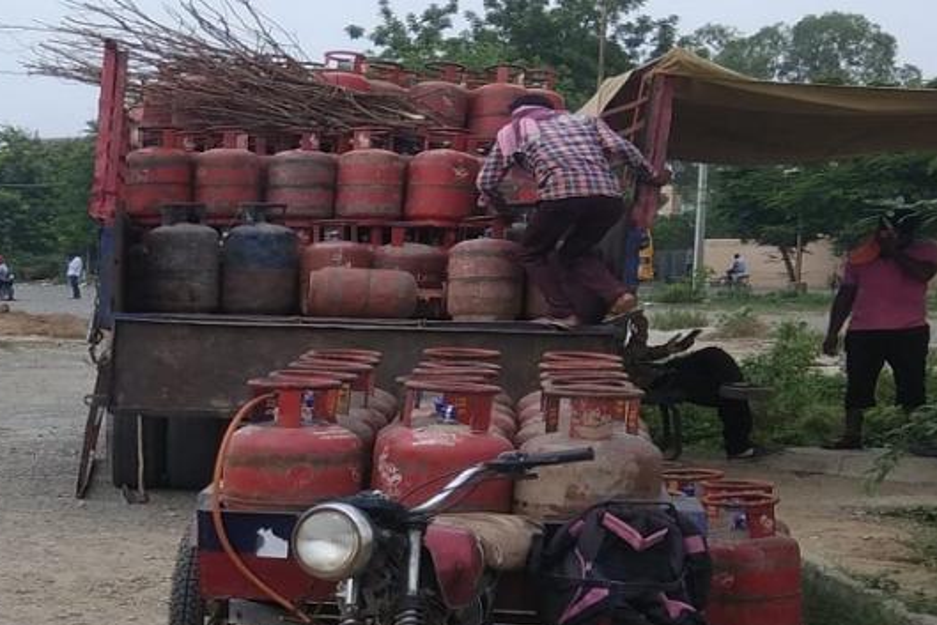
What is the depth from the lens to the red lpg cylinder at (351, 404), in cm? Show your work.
Edge pixels: (275, 371), (372, 445)
Physical size parallel to the image plane: about 38.1 cm
Apparent size = sqrt((372 - 275)^2 + (445 - 371)^2) = 122 px
Focal length: about 1500 px
Depth = focal length * physical size / apparent size = 1500 * 38.1 / 122 = 468.4 cm
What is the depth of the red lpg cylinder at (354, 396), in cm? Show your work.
Edge pixels: (304, 356), (377, 431)
Physical size parallel to the image plane: about 35.0 cm
Apparent size = sqrt((377 - 304)^2 + (431 - 356)^2) = 105 px
Depth = focal length * physical size / apparent size = 1500 * 35.0 / 105 = 500.0 cm
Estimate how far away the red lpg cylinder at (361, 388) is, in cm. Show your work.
Edge pixels: (315, 348), (387, 419)
Physical size parallel to the image plane: about 35.9 cm
Apparent size = sqrt((387 - 315)^2 + (419 - 348)^2) = 101 px
Depth = focal length * physical size / apparent size = 1500 * 35.9 / 101 = 533.2 cm
